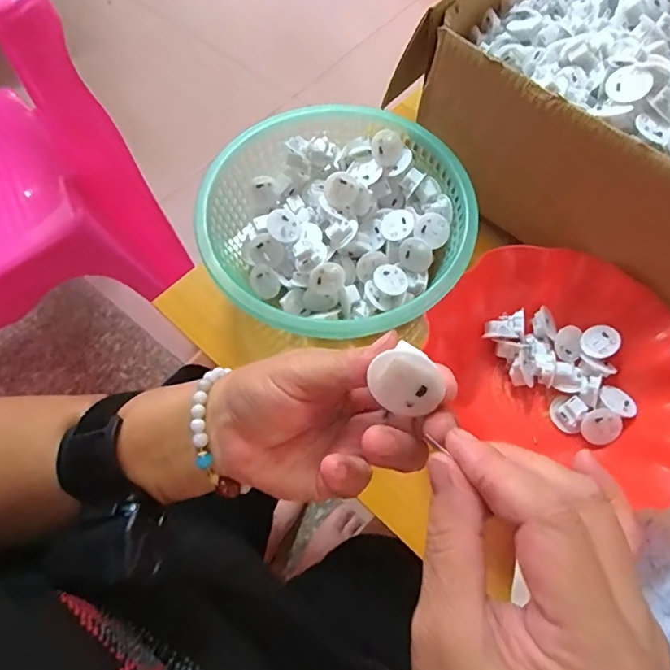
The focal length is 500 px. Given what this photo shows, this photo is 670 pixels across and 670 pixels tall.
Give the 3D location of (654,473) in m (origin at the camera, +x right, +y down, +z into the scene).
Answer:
(0.248, 0.106, 0.374)

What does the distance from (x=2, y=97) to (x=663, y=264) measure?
0.933 meters

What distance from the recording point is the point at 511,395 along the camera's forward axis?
0.441m

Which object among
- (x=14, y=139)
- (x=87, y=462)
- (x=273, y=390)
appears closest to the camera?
(x=273, y=390)

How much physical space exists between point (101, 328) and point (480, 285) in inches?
34.20

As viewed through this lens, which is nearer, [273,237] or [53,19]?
[273,237]

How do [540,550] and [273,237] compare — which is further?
[273,237]

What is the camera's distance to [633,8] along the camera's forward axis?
1.356 feet

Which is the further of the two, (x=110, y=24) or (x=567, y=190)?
(x=110, y=24)

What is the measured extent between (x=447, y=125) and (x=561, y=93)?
0.110 metres

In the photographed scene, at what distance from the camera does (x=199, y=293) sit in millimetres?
513

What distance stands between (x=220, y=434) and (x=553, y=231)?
34.9cm

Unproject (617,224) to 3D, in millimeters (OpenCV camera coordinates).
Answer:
(240, -94, 397)

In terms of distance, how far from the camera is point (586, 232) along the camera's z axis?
42.0 cm

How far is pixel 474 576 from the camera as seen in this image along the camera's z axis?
6.61 inches

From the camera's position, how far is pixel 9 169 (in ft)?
2.393

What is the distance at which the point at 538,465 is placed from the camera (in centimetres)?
18.2

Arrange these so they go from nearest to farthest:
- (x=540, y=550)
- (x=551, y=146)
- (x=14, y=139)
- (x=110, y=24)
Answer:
(x=540, y=550) < (x=551, y=146) < (x=14, y=139) < (x=110, y=24)

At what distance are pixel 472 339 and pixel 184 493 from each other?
279 mm

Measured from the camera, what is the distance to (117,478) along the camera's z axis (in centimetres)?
27.6

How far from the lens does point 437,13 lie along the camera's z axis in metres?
0.405

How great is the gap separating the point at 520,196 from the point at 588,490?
34.4cm

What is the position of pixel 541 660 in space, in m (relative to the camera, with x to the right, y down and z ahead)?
(0.061, 0.094, 0.147)
